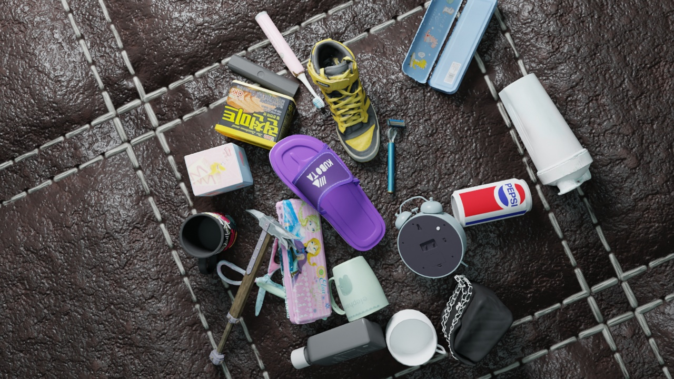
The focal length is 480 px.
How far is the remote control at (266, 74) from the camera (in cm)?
95.7
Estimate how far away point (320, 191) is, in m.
0.84
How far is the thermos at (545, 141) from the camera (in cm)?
89.3
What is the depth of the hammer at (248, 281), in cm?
92.1
